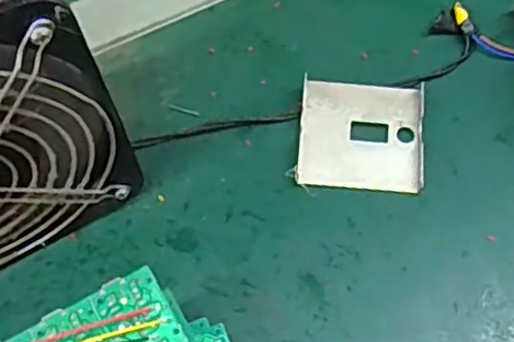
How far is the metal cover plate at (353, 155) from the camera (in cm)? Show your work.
Endpoints: (298, 136), (422, 136)
True size ≈ 7.0 cm
Size in pixels = 422 − 298 = 124 px
Focal length ≈ 680 px
Distance = focal length × true size ÷ size in pixels = 680 × 7.0 ÷ 124 = 38.4 cm
